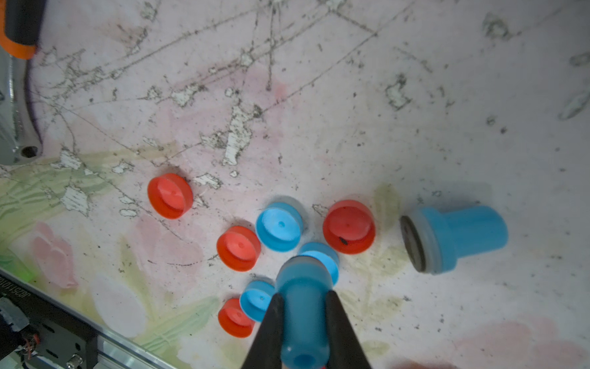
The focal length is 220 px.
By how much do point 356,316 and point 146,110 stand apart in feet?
0.559

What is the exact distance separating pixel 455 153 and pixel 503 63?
1.35 inches

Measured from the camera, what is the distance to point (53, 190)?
0.174m

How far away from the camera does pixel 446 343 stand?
0.130 meters

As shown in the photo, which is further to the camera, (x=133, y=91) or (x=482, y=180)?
(x=133, y=91)

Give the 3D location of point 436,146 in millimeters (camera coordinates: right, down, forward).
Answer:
(63, -16, 96)

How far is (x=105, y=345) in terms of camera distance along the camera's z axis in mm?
232

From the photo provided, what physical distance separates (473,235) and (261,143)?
4.00 inches

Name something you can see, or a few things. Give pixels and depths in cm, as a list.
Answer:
- blue cap (325, 254): 12.4 cm
- blue stamp (304, 314): 8.3 cm

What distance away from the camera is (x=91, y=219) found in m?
0.174

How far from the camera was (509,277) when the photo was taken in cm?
10.8

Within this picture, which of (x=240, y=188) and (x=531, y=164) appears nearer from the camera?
(x=531, y=164)

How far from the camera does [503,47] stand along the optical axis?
0.260 ft

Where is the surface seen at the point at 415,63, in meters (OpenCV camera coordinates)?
(0.049, -0.046, 0.088)

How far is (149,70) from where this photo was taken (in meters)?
0.120

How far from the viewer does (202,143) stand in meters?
0.127

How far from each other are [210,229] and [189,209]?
0.059ft

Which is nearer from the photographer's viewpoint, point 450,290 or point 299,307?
point 299,307
